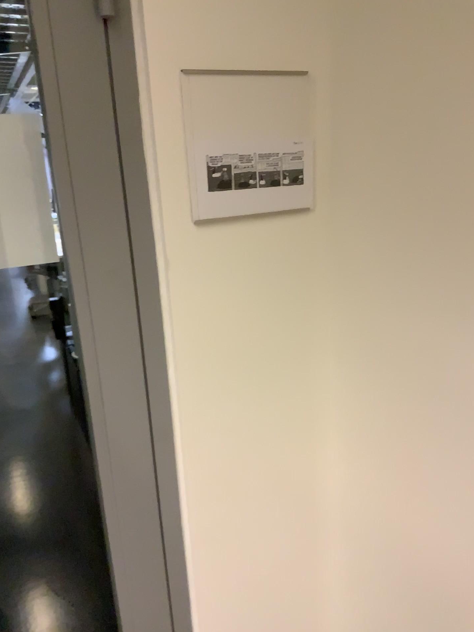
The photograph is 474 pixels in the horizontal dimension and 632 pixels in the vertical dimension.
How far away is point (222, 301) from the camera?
0.88 metres

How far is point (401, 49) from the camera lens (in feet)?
2.32

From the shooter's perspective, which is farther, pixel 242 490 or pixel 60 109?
pixel 242 490

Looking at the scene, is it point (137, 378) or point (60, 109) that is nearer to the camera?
point (60, 109)

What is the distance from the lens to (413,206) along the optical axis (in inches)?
29.1

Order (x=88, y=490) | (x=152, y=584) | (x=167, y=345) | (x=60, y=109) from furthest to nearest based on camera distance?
(x=88, y=490), (x=152, y=584), (x=167, y=345), (x=60, y=109)

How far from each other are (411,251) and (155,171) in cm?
39

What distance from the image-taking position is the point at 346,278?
909 millimetres

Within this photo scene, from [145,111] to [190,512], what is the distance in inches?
26.4

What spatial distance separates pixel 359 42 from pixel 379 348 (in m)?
0.47

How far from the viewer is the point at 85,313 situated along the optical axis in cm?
81

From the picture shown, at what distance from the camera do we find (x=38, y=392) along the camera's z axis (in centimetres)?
382

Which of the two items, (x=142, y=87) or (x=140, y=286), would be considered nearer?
(x=142, y=87)

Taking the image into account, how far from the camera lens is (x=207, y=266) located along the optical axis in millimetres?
850

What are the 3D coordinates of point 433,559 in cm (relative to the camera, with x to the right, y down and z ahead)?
(30, 38, 83)

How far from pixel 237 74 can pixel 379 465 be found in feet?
2.22

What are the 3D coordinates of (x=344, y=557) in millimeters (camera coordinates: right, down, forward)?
(215, 483, 1074)

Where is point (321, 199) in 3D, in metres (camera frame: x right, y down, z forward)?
(0.15, -0.20, 0.91)

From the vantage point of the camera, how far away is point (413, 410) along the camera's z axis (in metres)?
0.81

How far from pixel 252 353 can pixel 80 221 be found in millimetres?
360

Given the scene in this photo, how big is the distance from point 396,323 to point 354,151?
28 cm

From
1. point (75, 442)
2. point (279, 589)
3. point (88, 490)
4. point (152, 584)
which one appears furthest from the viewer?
point (75, 442)

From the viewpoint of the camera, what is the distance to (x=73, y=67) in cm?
72
